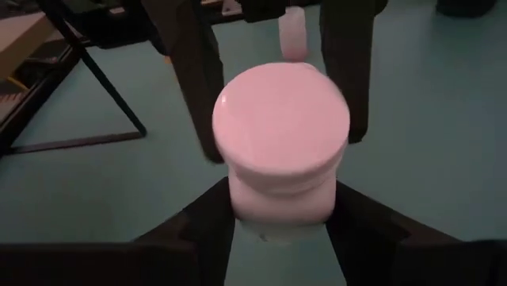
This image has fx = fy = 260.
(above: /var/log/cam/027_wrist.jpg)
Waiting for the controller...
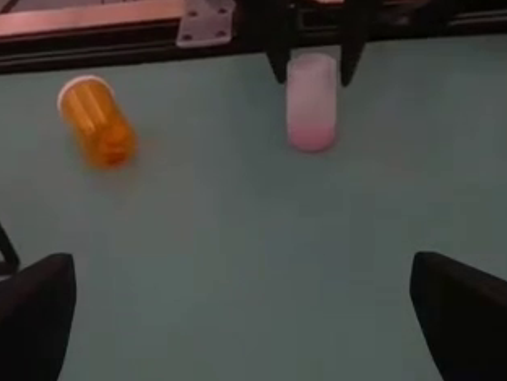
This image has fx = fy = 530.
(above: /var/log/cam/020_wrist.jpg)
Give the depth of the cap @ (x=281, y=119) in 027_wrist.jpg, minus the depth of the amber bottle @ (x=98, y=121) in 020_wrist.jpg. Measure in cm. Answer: -30.4 centimeters
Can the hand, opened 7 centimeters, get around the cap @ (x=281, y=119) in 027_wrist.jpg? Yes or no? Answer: yes
